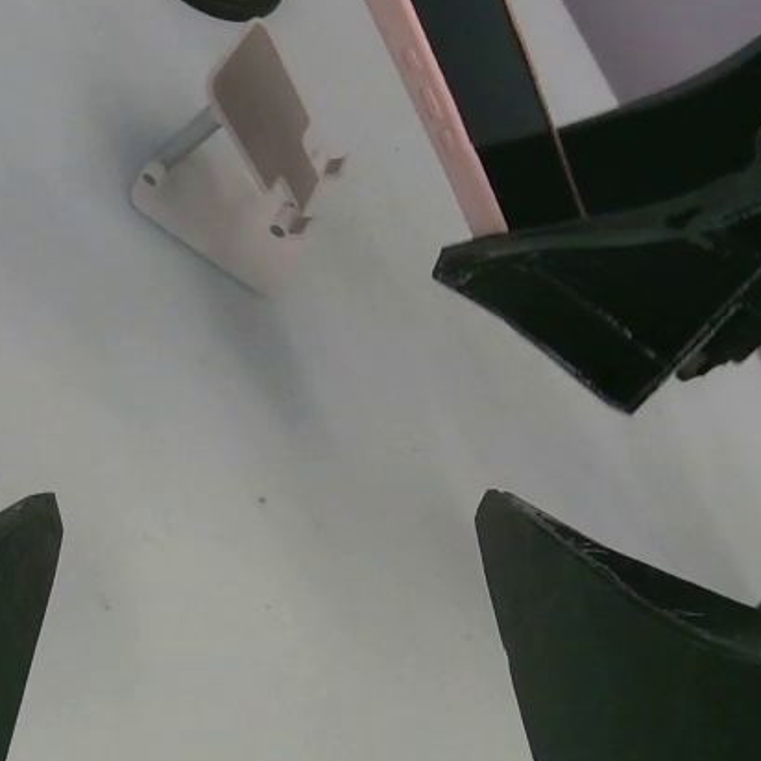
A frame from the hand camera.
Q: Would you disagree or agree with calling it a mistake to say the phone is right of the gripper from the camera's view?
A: Disagree
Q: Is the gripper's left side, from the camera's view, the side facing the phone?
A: No
